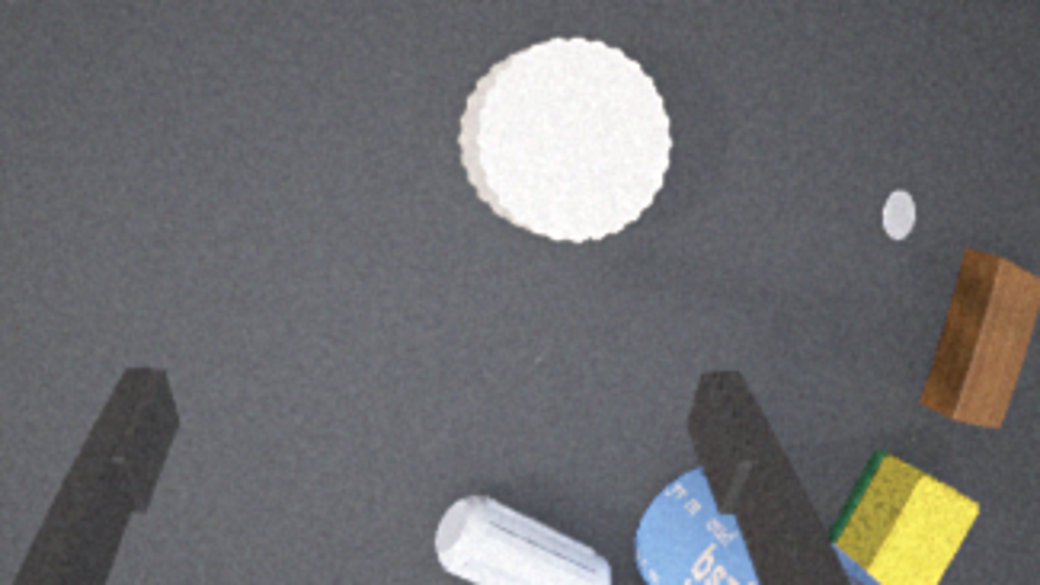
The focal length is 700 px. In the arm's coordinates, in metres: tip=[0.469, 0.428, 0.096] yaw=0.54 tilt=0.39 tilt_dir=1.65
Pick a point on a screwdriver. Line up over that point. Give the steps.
Screwdriver: at (539, 564)
Where the gripper would land: (379, 292)
Error right in the picture ≈ 0.044 m
Error up in the picture ≈ -0.079 m
Picture right, in the arm's axes = (cos(yaw), sin(yaw)) = (cos(0.54), sin(0.54)) = (0.858, 0.514)
Picture up, in the arm's axes = (-sin(yaw), cos(yaw)) = (-0.514, 0.858)
Move = error right × picture right + error up × picture up = 0.044 × (0.858, 0.514) + (-0.079) × (-0.514, 0.858) = (0.078, -0.045) m
Goal = tip + move = (0.469, 0.428) + (0.078, -0.045) = (0.547, 0.383) m
Length of the move = √(0.078² + (-0.045)²) = 0.090 m
Lined up before moving (within 0.02 m)? 0.090 ≥ 0.02, so no
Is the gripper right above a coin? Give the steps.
Coin: at (897, 215)
Where the gripper would land: (379, 292)
Error right in the picture ≈ 0.188 m
Error up in the picture ≈ 0.028 m
Picture right, in the arm's axes = (cos(yaw), sin(yaw)) = (cos(0.54), sin(0.54)) = (0.858, 0.514)
Picture up, in the arm's axes = (-sin(yaw), cos(yaw)) = (-0.514, 0.858)
Move = error right × picture right + error up × picture up = 0.188 × (0.858, 0.514) + 0.028 × (-0.514, 0.858) = (0.147, 0.121) m
Goal = tip + move = (0.469, 0.428) + (0.147, 0.121) = (0.616, 0.549) m
Length of the move = √(0.147² + 0.121²) = 0.190 m
Lined up (within 0.02 m)? 0.190 ≥ 0.02, so no
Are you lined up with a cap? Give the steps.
Cap: at (564, 139)
Where the gripper would land: (379, 292)
Error right in the picture ≈ 0.044 m
Error up in the picture ≈ 0.042 m
Picture right, in the arm's axes = (cos(yaw), sin(yaw)) = (cos(0.54), sin(0.54)) = (0.858, 0.514)
Picture up, in the arm's axes = (-sin(yaw), cos(yaw)) = (-0.514, 0.858)
Move = error right × picture right + error up × picture up = 0.044 × (0.858, 0.514) + 0.042 × (-0.514, 0.858) = (0.016, 0.059) m
Goal = tip + move = (0.469, 0.428) + (0.016, 0.059) = (0.485, 0.487) m
Length of the move = √(0.016² + 0.059²) = 0.061 m
Lined up (within 0.02 m)? 0.061 ≥ 0.02, so no
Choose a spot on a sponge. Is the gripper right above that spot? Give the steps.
Sponge: at (904, 525)
Where the gripper would land: (379, 292)
Error right in the picture ≈ 0.194 m
Error up in the picture ≈ -0.086 m
Picture right, in the arm's axes = (cos(yaw), sin(yaw)) = (cos(0.54), sin(0.54)) = (0.858, 0.514)
Picture up, in the arm's axes = (-sin(yaw), cos(yaw)) = (-0.514, 0.858)
Move = error right × picture right + error up × picture up = 0.194 × (0.858, 0.514) + (-0.086) × (-0.514, 0.858) = (0.211, 0.026) m
Goal = tip + move = (0.469, 0.428) + (0.211, 0.026) = (0.680, 0.454) m
Length of the move = √(0.211² + 0.026²) = 0.213 m
Lined up (within 0.02 m)? 0.213 ≥ 0.02, so no
